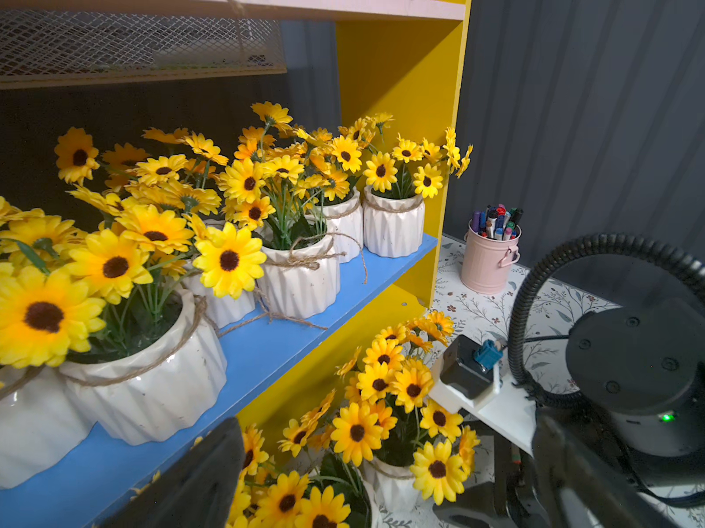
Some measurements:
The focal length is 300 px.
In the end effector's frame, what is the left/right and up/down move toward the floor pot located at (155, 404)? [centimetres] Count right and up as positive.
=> -16.1, -8.7
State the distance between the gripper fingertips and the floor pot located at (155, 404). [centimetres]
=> 20.0
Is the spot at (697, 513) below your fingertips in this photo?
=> yes
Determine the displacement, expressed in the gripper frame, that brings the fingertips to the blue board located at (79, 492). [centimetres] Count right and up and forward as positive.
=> -20.9, -13.2, 5.1
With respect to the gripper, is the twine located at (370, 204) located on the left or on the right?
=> left
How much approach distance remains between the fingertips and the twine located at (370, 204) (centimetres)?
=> 32.2
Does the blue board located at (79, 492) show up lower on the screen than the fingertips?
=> yes
